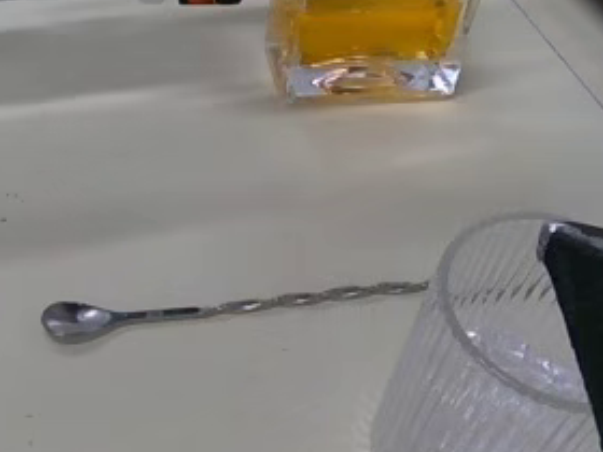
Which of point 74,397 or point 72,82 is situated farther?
point 72,82

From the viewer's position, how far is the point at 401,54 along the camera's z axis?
41.2 cm

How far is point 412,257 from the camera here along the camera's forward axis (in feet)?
1.207

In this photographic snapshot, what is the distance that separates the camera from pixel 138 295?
0.328m

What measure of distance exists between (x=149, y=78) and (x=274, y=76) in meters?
0.063

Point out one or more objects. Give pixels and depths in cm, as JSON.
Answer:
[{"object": "square bottle", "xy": [421, 20], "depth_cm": 40.0}]

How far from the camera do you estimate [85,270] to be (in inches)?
13.08

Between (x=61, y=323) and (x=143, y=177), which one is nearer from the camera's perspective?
(x=61, y=323)

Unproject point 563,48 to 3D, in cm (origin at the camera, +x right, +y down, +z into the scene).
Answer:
(14.2, -9.8, 48.4)

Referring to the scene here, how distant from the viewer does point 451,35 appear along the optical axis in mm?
406

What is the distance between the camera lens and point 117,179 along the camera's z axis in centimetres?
36.7

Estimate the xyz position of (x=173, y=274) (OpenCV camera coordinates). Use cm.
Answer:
(-5.2, 2.0, 33.9)

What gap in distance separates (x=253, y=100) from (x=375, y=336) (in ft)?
0.463

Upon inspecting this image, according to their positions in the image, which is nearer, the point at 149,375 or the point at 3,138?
the point at 149,375

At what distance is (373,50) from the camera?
0.407m

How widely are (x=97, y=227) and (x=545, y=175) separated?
21.2 centimetres

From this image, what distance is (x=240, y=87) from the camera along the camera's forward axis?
16.59 inches

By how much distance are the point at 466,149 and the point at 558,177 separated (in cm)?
4.4
